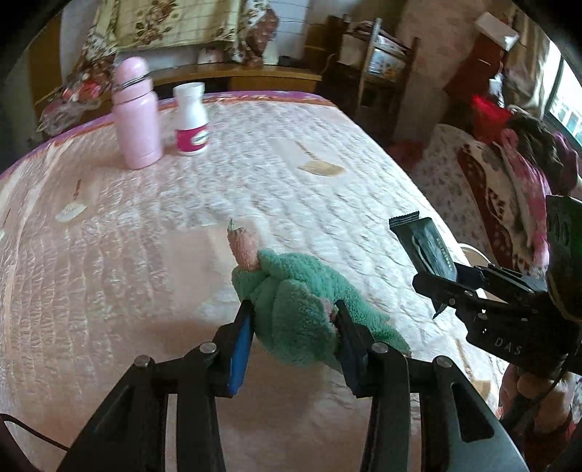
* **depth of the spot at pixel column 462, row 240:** 683 millimetres
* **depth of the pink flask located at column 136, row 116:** 198 millimetres
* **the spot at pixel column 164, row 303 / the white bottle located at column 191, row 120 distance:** 239 millimetres
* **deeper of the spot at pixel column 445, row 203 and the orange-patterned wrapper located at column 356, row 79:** not found
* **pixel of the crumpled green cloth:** column 298, row 301
